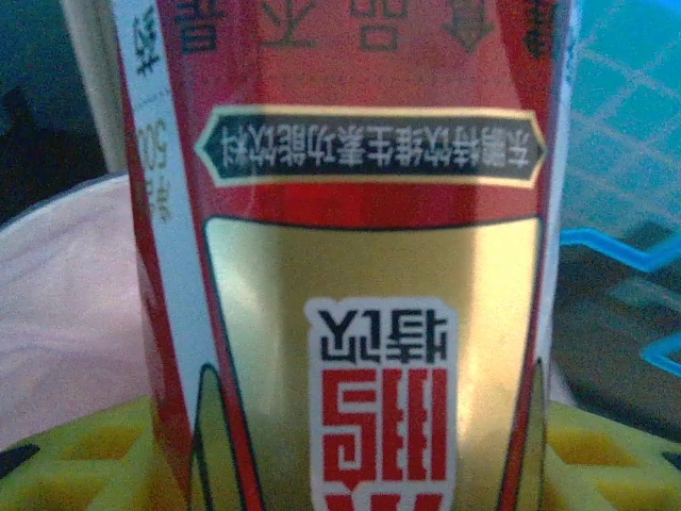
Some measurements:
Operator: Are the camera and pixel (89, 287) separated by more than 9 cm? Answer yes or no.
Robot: Yes.
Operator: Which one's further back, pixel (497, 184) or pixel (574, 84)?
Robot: Pixel (574, 84).
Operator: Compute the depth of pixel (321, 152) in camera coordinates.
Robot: 5.0 cm.
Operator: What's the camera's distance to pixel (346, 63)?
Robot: 4.9 cm.
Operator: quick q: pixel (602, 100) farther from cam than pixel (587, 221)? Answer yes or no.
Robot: No.
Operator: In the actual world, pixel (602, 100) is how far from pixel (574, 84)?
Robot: 2.1 cm.
